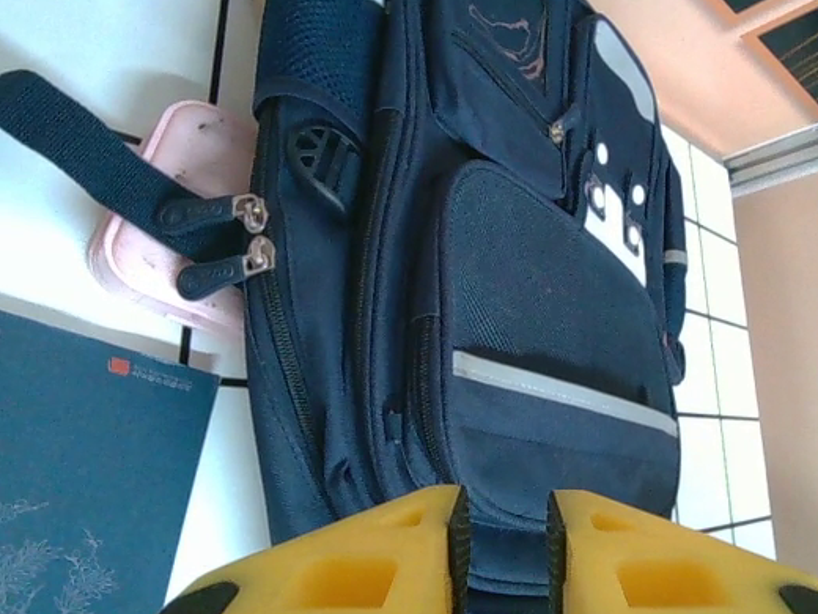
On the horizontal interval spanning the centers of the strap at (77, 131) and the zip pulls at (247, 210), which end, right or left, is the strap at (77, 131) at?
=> Left
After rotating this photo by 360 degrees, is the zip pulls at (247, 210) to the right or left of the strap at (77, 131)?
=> Right
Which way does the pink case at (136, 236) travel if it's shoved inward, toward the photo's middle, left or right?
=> Right
